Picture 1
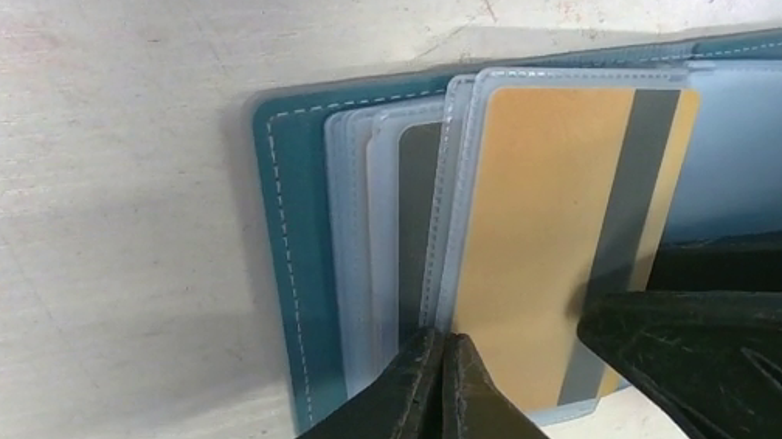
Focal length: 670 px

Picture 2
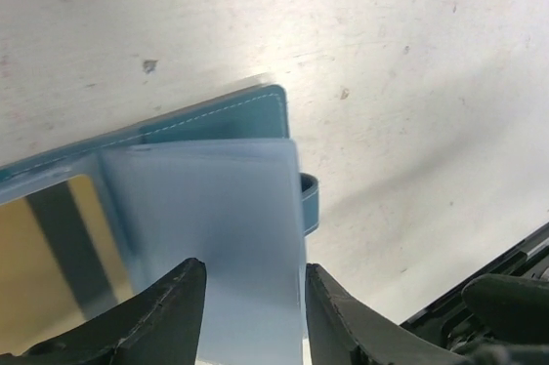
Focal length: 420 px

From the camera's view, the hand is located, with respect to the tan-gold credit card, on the right.
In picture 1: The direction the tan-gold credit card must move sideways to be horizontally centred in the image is left.
